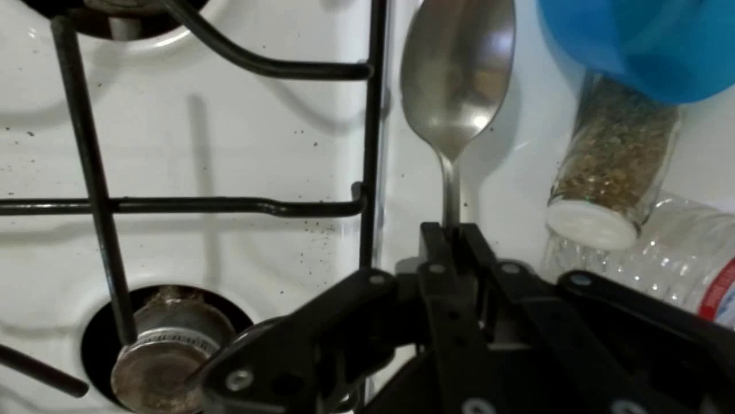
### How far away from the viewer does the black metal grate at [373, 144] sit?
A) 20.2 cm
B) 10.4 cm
A

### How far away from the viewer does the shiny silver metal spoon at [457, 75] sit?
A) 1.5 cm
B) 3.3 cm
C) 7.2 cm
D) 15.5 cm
D

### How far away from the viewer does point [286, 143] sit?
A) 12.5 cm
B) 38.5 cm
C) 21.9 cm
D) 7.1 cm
C

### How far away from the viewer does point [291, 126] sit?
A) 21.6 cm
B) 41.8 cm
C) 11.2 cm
A

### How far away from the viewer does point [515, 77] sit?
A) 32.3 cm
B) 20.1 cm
B

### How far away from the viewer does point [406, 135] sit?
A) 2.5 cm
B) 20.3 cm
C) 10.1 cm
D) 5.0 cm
B

